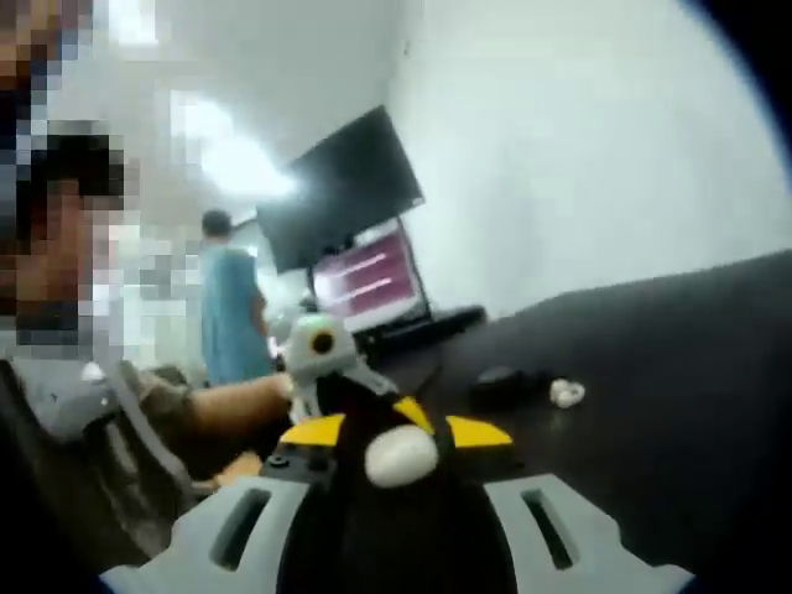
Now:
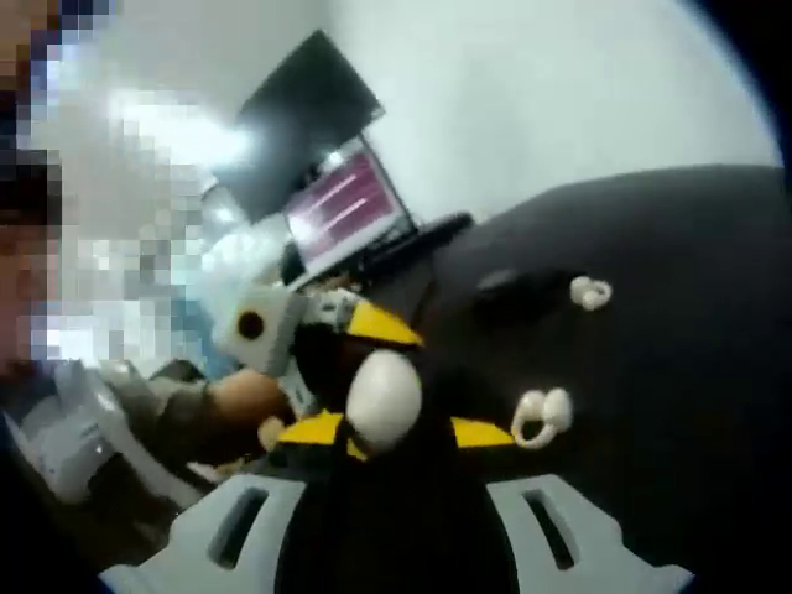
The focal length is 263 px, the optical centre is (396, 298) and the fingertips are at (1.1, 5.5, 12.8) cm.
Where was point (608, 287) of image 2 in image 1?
[582, 389]
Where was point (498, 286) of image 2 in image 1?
[493, 380]
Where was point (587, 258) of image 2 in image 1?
[574, 364]
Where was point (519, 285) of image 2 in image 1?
[510, 381]
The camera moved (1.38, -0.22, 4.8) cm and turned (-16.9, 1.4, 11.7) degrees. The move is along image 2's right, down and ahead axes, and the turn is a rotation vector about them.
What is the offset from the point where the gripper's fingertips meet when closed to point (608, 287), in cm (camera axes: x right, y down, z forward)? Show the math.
In image 1: (582, 389)
Lens distortion: large, but it mostly cancels out here
Corrected for the turn = (582, 389) rotated by (16.9, -1.4, -11.7) degrees = (572, 272)
Disparity in x = 572 − 608 = -36 px
Pixels from centre = 572 − 396 = 176 px
Depth = (focal length × move right − pixels from centre × move ahead) / disparity = (263 × 1.38 − 176 × 4.8) / (-36) = (362.94 − 844.8) / (-36) = -481.86 / (-36) = 13.4 cm
Right of the camera ≈ 14.2 cm
Down from the camera ≈ -0.7 cm
From the fingertips = (right, down, depth) − fingertips = (14.2, -0.7, 13.4) − (1.1, 5.5, 12.8) = (13.1, -6.2, 0.6) cm
Between the fingers? no
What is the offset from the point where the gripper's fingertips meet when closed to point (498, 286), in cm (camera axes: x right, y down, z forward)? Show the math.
In image 1: (493, 380)
Lens distortion: small
Corrected for the turn = (493, 380) rotated by (16.9, -1.4, -11.7) degrees = (489, 281)
Disparity in x = 489 − 498 = -9 px, too small to triangulate
Depth by eye ≈ 20.9 cm
Right of the camera ≈ 8.5 cm
Down from the camera ≈ -1.0 cm
From the fingertips = (right, down, depth) − fingertips = (8.5, -1.0, 20.9) − (1.1, 5.5, 12.8) = (7.4, -6.5, 8.1) cm
Between the fingers? no
